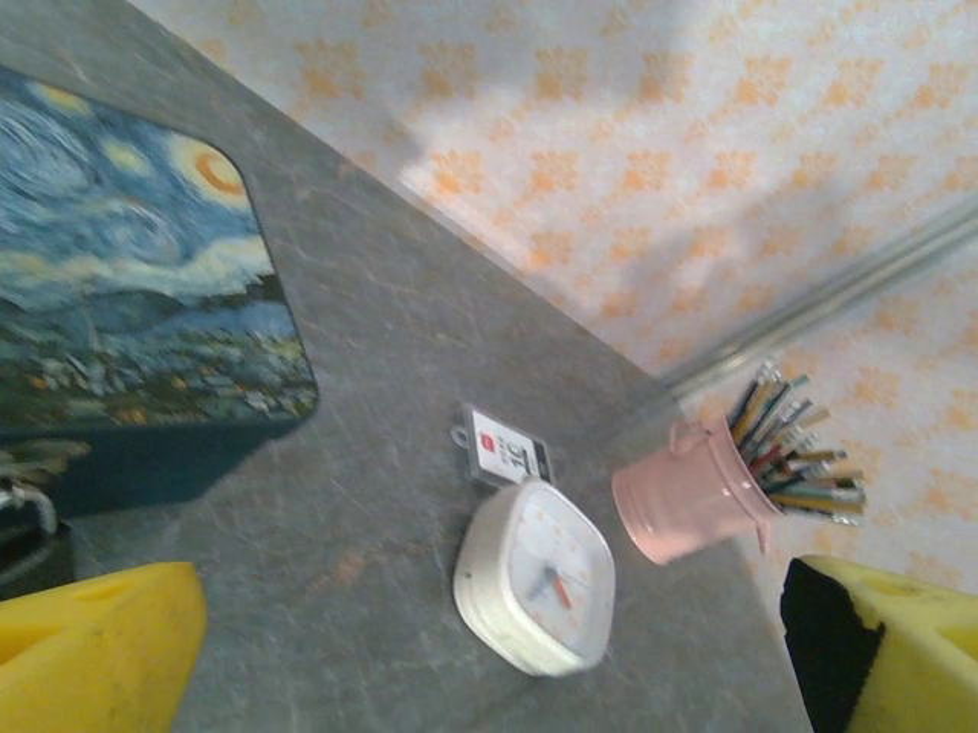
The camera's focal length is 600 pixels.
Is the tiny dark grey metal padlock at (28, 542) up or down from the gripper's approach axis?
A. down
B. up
A. down

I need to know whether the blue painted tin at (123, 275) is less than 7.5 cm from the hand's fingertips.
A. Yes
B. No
B. No

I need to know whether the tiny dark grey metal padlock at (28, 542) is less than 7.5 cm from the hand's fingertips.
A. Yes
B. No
B. No

